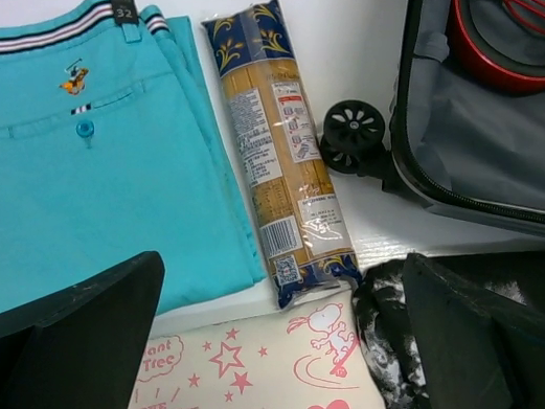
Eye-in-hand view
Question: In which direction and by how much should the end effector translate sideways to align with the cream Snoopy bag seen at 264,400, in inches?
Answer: Best guess: 0.7 inches left.

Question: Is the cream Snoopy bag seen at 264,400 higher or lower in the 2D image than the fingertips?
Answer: The cream Snoopy bag seen at 264,400 is lower in the 2D image.

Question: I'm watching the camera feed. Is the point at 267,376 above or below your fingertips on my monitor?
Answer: The point at 267,376 appears below the fingertips in the shot.

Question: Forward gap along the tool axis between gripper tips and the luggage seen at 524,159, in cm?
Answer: Approximately 17.9 centimeters.

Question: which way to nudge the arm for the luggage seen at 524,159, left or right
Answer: Right for the luggage seen at 524,159.

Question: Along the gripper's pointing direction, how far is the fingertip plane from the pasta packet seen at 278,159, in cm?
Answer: It's 18.2 centimeters.

